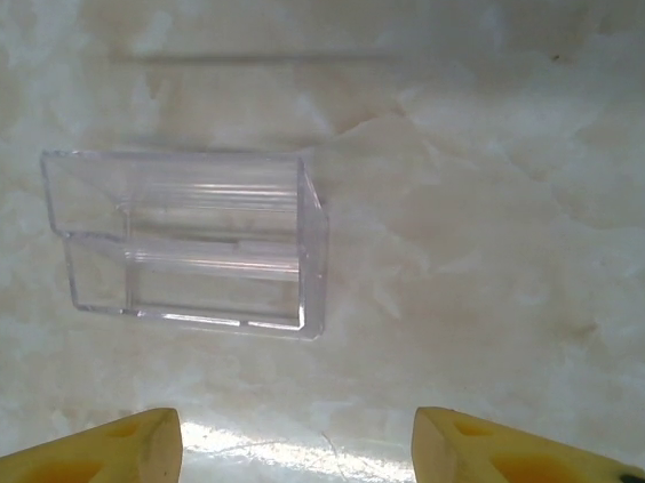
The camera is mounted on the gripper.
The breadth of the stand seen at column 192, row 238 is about 87 mm.
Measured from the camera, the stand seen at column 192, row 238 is 230 mm away.
